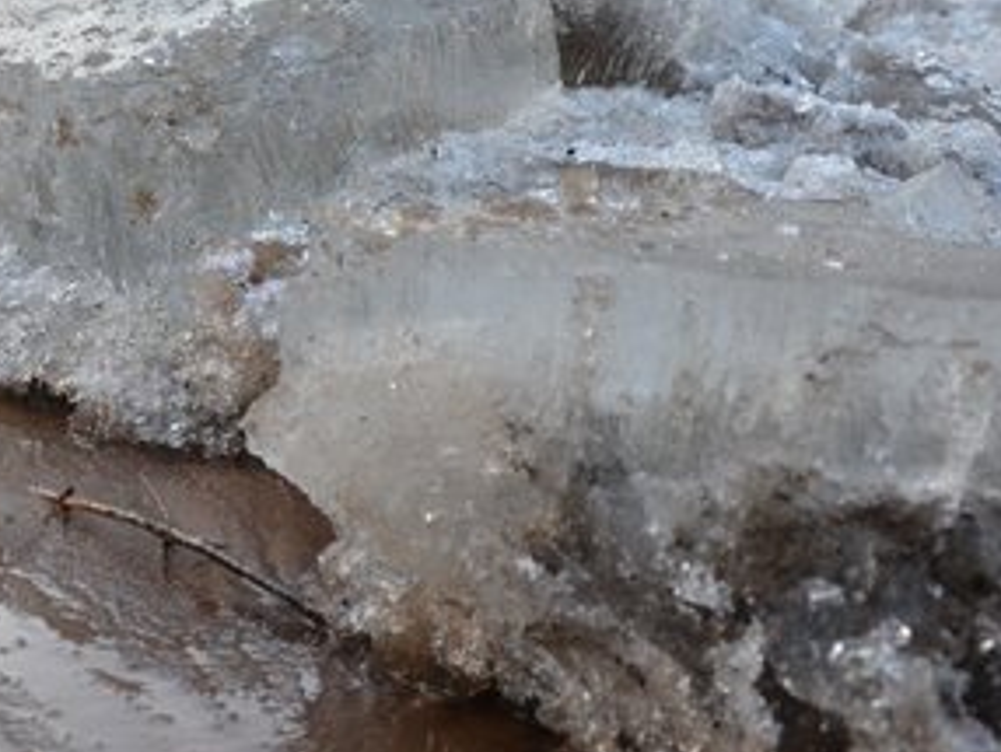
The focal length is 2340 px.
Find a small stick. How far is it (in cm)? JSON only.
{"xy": [187, 543], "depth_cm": 107.6}
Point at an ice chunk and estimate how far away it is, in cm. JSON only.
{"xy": [229, 92], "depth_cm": 128.3}
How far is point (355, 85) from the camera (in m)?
1.33
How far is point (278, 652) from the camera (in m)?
1.01
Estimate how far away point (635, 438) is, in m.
0.95
